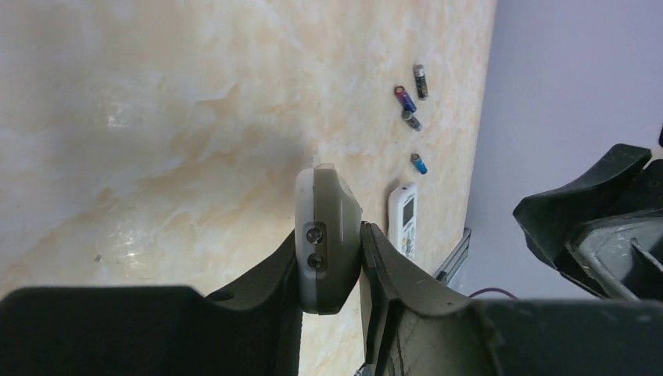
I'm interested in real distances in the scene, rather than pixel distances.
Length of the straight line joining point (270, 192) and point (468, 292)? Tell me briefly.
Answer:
Between point (270, 192) and point (468, 292), the distance is 79.4 centimetres.
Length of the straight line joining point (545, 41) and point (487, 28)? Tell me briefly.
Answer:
Between point (545, 41) and point (487, 28), the distance is 14.1 centimetres.
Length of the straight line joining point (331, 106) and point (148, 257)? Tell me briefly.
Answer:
Between point (331, 106) and point (148, 257), the distance is 15.8 centimetres.
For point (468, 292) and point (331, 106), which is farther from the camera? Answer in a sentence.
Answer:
Of point (468, 292) and point (331, 106), the one sitting further away is point (468, 292).
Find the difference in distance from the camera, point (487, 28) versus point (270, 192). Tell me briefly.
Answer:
The extra depth of point (487, 28) over point (270, 192) is 39.6 centimetres.
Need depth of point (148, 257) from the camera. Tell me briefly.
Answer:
Point (148, 257) sits 15.4 centimetres from the camera.
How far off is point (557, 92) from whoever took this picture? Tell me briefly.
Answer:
Point (557, 92) has a depth from the camera of 66.1 centimetres.
